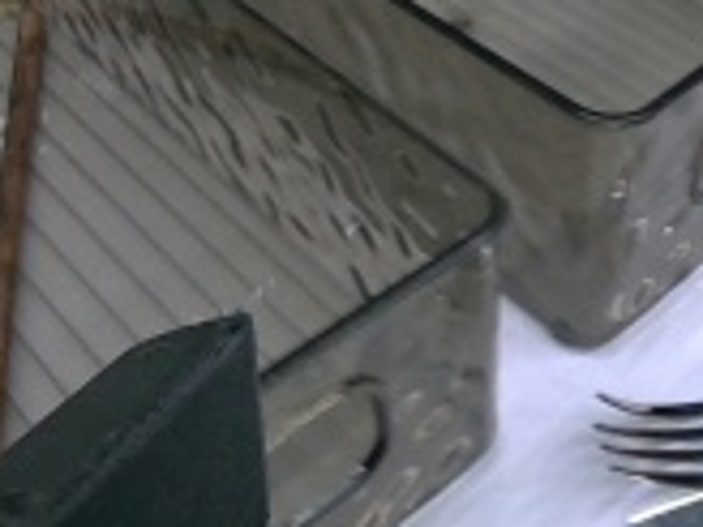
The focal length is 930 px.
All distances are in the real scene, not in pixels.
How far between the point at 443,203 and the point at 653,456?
8.1 centimetres

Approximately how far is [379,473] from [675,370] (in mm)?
87

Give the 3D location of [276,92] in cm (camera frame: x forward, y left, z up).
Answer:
(22.4, 1.6, 3.9)

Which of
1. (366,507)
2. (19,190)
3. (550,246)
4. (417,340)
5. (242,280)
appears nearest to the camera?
(417,340)

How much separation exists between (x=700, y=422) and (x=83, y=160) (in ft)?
0.642

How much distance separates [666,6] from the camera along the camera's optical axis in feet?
1.077

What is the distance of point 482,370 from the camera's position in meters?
0.192

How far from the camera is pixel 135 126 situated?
30.9 centimetres

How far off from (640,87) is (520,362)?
0.119m

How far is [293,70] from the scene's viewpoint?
0.690 feet

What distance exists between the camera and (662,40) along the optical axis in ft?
1.033

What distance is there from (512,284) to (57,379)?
114mm

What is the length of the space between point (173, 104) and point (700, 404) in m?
0.173

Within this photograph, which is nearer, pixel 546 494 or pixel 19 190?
pixel 546 494

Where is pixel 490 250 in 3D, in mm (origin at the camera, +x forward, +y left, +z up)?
(167, -25, 2)

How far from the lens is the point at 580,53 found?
314mm

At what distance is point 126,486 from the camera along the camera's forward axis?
0.074 metres

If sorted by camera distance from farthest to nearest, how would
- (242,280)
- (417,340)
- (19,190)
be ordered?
(19,190)
(242,280)
(417,340)

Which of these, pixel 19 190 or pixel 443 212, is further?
pixel 19 190

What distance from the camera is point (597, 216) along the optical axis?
19.9 centimetres

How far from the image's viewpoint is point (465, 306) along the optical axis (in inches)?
6.76

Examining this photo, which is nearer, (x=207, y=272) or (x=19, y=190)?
(x=207, y=272)

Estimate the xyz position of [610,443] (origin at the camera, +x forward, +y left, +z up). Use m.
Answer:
(0.215, -0.062, -0.043)
